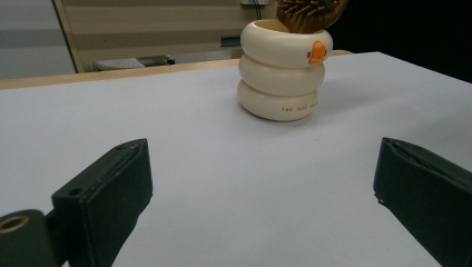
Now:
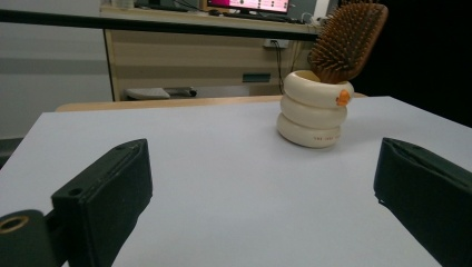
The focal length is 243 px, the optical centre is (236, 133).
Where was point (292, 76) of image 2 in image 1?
[251, 27]
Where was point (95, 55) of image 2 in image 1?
[45, 22]
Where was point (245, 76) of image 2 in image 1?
[224, 39]
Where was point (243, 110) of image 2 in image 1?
[201, 78]
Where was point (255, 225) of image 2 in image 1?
[185, 248]
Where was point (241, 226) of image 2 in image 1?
[162, 252]
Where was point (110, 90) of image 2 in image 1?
[72, 64]
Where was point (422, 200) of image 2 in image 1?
on the gripper
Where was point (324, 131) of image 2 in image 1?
[296, 100]
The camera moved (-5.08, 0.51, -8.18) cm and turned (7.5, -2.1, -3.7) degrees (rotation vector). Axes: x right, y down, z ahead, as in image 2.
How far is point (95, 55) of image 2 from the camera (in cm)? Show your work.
In image 1: (45, 22)
Lens distortion: small
Corrected for the turn = (45, 22) rotated by (-7.5, 2.1, 3.7) degrees = (74, 50)
Parallax in x = 74 − 95 = -21 px
Pixels from centre = 74 − 236 = -162 px
Depth = (focal length × move right − pixels from centre × move ahead) / parallax = (243 × (-5.08) − (-162) × (-8.18)) / (-21) = (-1234.44 − 1325.16) / (-21) = -2559.6 / (-21) = 121.9 cm
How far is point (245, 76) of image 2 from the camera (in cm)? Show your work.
In image 1: (224, 39)
Lens distortion: small
Corrected for the turn = (224, 39) rotated by (-7.5, 2.1, 3.7) degrees = (238, 74)
Parallax in x = 238 − 245 = -7 px, too small to triangulate
Depth by eye ≈ 165.7 cm
